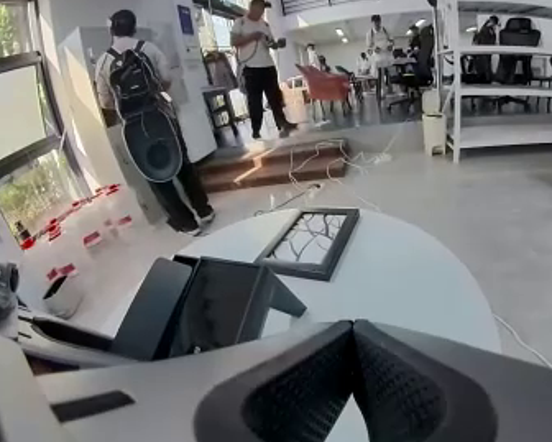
**From this vantage point, how far off is point column 334, row 107?
1) 4.08 m
2) 2.21 m
3) 1.19 m**
1

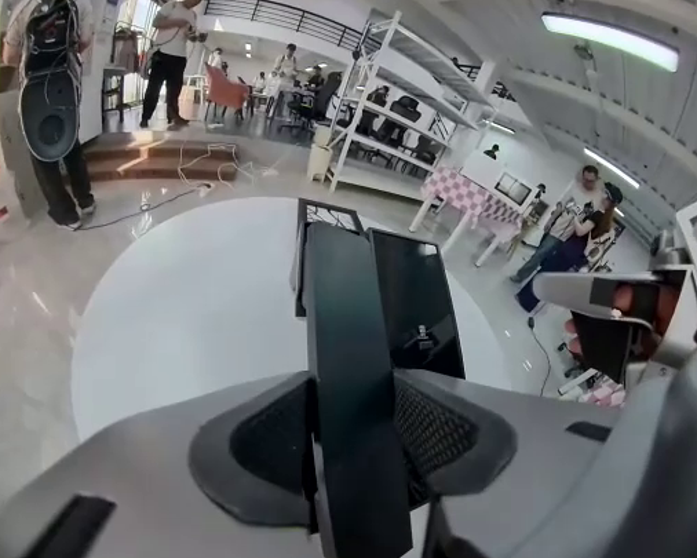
**From this vantage point, how far off is point column 205, row 121?
1) 2.12 m
2) 0.79 m
3) 3.48 m
4) 1.29 m**
1

